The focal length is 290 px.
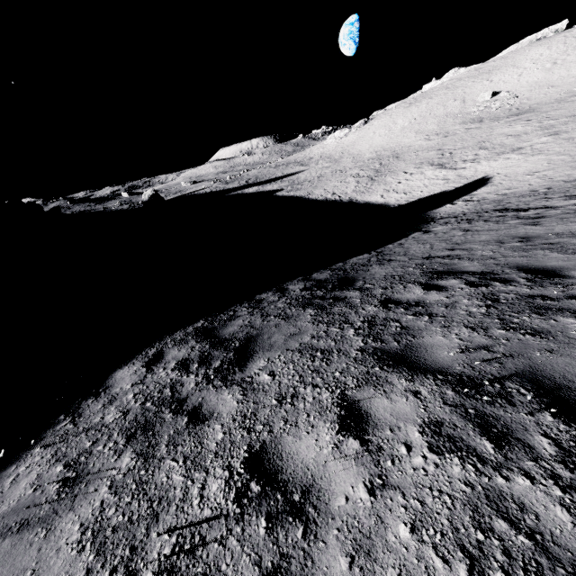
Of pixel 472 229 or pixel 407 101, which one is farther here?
pixel 407 101

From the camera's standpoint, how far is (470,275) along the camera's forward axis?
6301 millimetres

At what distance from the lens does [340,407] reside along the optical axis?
10.6 feet

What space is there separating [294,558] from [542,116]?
169 feet

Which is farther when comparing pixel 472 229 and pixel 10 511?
pixel 472 229

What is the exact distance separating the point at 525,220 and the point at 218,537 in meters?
14.6

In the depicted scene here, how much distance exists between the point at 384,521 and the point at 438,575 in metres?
0.40

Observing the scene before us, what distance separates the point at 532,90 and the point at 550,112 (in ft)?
55.8

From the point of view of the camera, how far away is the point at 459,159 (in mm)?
34531

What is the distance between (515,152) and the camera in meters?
29.2

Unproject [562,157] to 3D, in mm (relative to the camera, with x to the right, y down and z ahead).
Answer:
(22273, -10643, 23406)

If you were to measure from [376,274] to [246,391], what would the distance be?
18.7ft

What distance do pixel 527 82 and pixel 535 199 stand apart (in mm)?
52787

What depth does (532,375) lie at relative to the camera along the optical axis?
3.01m

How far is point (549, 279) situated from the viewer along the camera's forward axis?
518cm

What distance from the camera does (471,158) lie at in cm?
3319

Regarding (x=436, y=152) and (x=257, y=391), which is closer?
(x=257, y=391)

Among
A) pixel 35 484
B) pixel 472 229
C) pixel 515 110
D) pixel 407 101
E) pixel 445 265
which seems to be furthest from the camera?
pixel 407 101

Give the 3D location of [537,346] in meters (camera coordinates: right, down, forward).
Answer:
(3.00, 0.70, 3.46)

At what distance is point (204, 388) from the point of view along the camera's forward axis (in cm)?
428

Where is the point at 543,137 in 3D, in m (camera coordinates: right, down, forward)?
(26.15, -15.45, 29.52)

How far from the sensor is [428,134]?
2063 inches

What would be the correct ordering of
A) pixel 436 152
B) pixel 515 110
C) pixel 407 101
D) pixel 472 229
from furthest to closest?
1. pixel 407 101
2. pixel 515 110
3. pixel 436 152
4. pixel 472 229
